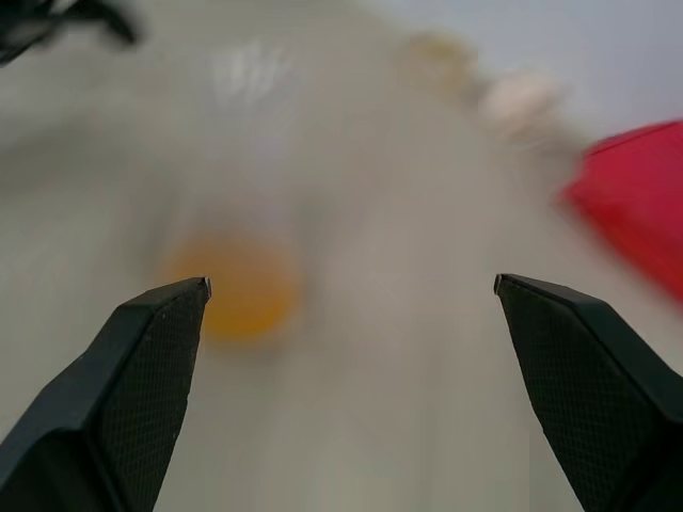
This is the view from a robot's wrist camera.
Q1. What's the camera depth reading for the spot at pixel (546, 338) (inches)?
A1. It's about 3.2in away.

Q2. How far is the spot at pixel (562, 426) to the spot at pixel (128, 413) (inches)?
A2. About 2.8in apart.

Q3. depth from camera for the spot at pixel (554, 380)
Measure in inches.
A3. Depth: 3.0in.

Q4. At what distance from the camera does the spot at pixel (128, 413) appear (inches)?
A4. That's 2.4in.

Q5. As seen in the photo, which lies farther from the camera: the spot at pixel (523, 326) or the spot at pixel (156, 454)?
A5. My answer is the spot at pixel (523, 326).

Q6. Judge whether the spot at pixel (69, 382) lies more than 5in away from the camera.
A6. nope

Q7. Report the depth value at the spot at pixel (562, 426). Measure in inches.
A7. Roughly 2.9in.

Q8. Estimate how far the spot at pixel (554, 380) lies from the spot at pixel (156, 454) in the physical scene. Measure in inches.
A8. Straight line: 2.8in.

